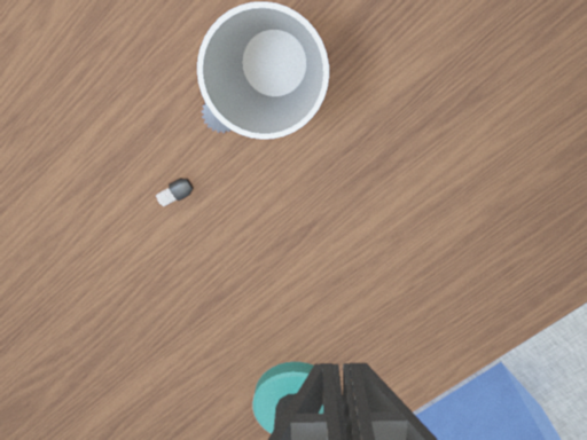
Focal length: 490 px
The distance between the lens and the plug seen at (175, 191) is 44 cm.
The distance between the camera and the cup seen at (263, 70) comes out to 41 cm.
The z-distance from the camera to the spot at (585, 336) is 147 cm.
